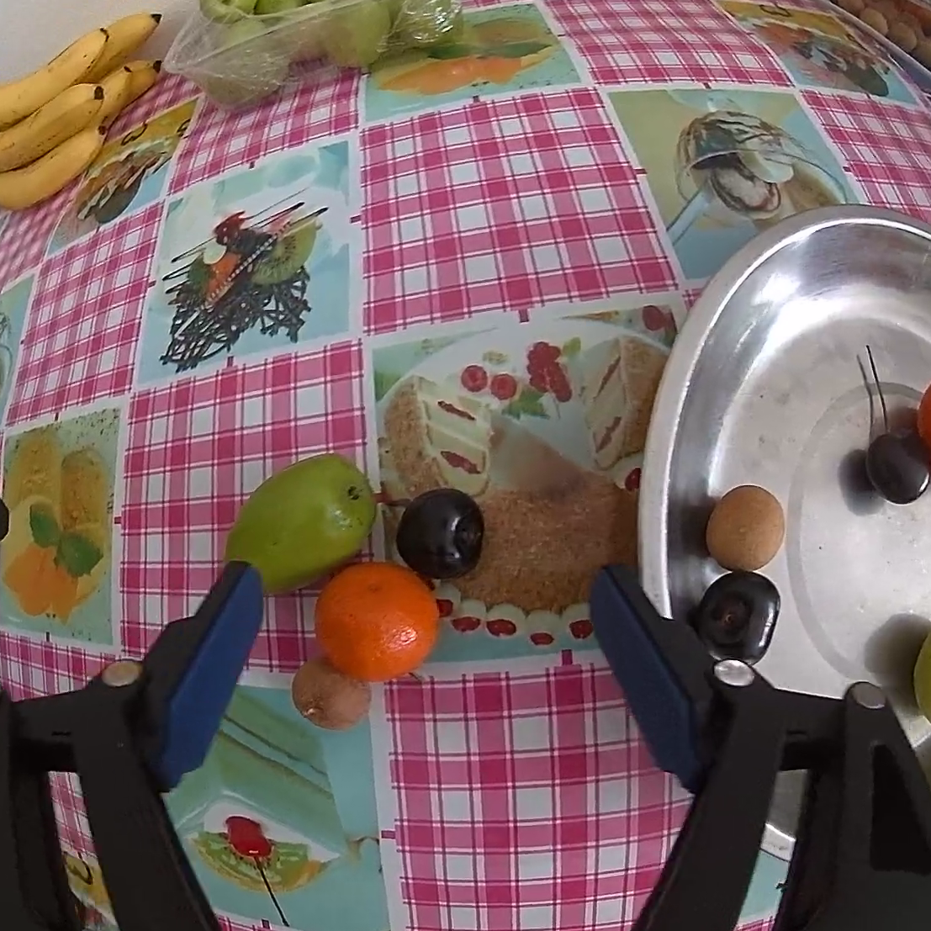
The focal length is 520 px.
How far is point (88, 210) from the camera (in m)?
0.29
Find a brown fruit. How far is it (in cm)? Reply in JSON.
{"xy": [330, 694], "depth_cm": 14.4}
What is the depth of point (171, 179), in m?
0.27
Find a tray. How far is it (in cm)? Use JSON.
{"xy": [702, 394], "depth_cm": 14.1}
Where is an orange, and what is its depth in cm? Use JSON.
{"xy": [378, 619], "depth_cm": 13.9}
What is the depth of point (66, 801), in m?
0.17
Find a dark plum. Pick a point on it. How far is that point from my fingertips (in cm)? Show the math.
Where the fingertips would meet: at (426, 575), depth ~ 12.9 cm
Dark plum: at (440, 534), depth ~ 15.2 cm
Ahead = object depth - fingertip depth = 15.2 - 12.9 = 2.3 cm
Right of the fingertips ~ 0.4 cm
Down from the fingertips ~ -0.7 cm
Distance = sqrt(ahead**2 + right**2 + down**2) = sqrt(2.3**2 + 0.4**2 + (-0.7)**2) = 2.4 cm
